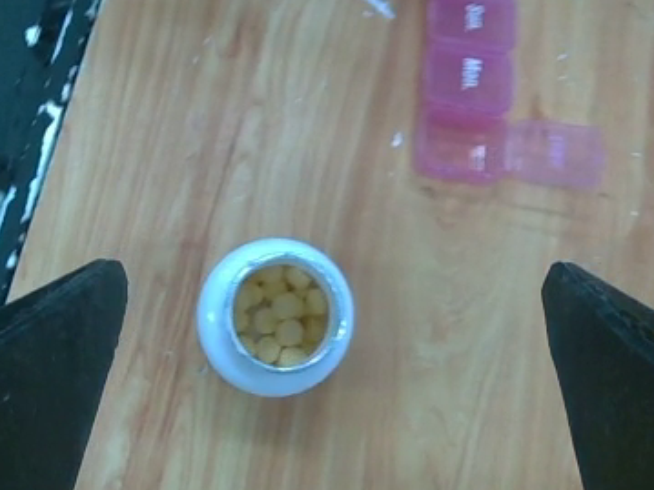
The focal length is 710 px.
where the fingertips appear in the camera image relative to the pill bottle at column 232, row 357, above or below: Above
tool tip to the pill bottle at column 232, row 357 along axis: 0.015 metres
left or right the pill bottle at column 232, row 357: Left
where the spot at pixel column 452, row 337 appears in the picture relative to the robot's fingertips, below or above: Below
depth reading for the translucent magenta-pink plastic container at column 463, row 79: 0.304 metres
